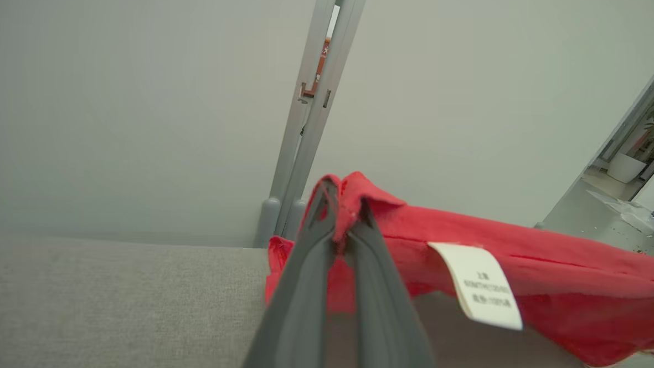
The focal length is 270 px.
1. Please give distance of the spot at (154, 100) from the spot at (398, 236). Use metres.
Approx. 0.486 metres
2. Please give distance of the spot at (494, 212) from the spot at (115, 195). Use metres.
Approx. 0.956 metres
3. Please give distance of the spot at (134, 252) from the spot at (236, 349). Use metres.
Approx. 0.146 metres
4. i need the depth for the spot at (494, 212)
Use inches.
Approx. 31.7 inches
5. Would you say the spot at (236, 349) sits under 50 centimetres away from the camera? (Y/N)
Y
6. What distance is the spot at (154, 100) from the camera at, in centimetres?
Approx. 44.5 centimetres
